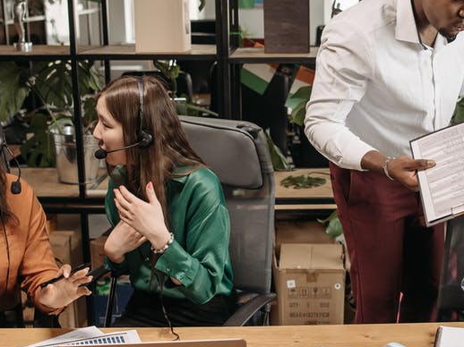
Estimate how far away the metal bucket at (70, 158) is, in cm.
314.6
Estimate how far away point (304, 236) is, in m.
3.39
